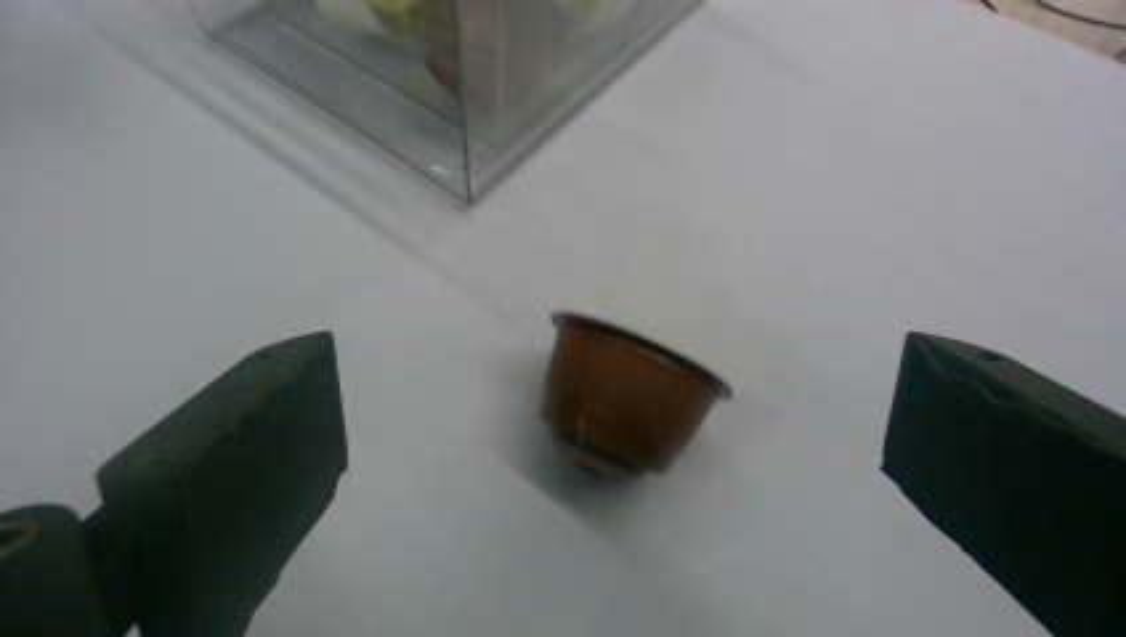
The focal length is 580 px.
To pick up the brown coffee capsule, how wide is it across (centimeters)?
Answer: 4.0
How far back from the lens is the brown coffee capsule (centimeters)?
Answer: 14.1
